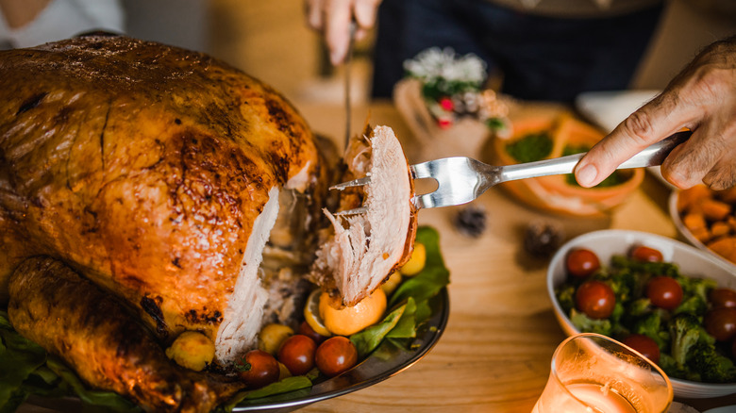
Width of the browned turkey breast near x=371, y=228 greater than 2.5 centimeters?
yes
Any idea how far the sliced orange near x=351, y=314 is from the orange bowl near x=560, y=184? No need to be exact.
29 centimeters
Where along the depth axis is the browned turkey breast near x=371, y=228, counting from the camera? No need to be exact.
41 centimeters
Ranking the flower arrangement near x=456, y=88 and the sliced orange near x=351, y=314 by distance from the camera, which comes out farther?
the flower arrangement
